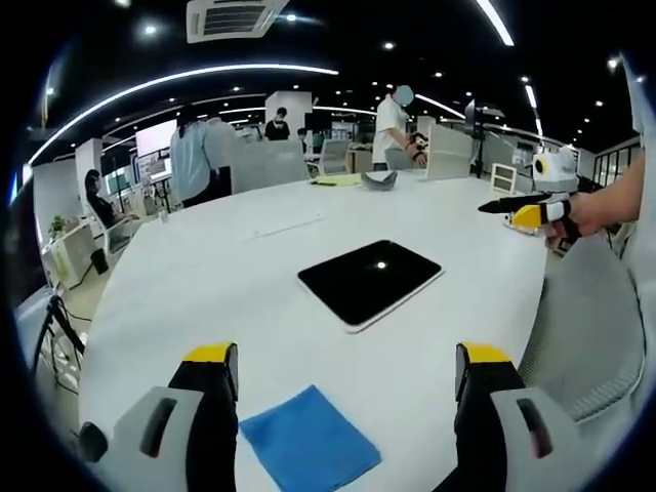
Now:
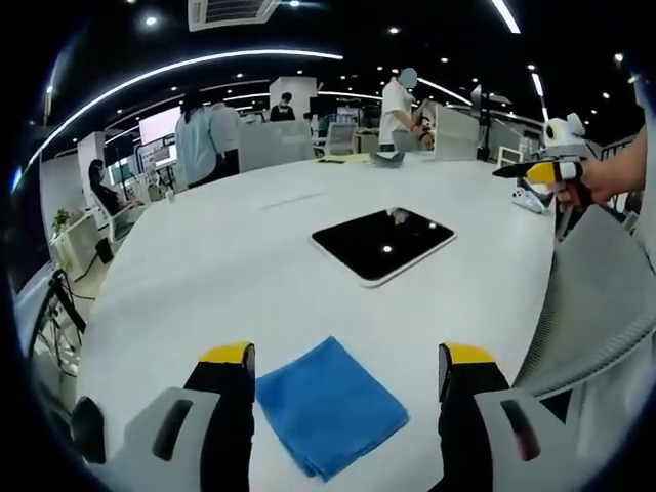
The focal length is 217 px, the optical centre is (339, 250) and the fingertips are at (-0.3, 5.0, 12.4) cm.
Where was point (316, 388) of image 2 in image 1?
[298, 431]
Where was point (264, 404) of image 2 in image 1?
[252, 441]
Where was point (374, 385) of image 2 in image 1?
[350, 430]
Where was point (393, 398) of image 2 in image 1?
[367, 441]
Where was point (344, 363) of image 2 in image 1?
[324, 410]
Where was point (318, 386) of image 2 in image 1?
[300, 430]
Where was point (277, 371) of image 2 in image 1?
[263, 414]
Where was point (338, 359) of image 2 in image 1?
[318, 406]
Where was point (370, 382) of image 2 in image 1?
[347, 427]
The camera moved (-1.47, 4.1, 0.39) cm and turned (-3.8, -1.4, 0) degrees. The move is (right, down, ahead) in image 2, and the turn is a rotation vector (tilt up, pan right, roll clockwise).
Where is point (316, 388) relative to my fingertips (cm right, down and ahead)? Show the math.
Match in image 1: (298, 431)
Lens distortion: too large to triangulate
Depth by eye: about 14.8 cm
Right of the camera: about -1.9 cm
Down from the camera: about 11.0 cm
From the fingertips = (right, down, depth) - fingertips = (-1.9, 11.0, 14.8) - (-0.3, 5.0, 12.4) = (-1.6, 6.0, 2.4) cm
Would closing now pinch that exact spot? no
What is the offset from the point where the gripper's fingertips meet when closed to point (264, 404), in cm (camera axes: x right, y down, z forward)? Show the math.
Match in image 1: (252, 441)
Lens distortion: too large to triangulate
Depth by eye: about 13.7 cm
Right of the camera: about -6.2 cm
Down from the camera: about 12.6 cm
From the fingertips = (right, down, depth) - fingertips = (-6.2, 12.6, 13.7) - (-0.3, 5.0, 12.4) = (-5.9, 7.6, 1.3) cm
Would closing now pinch that exact spot? no
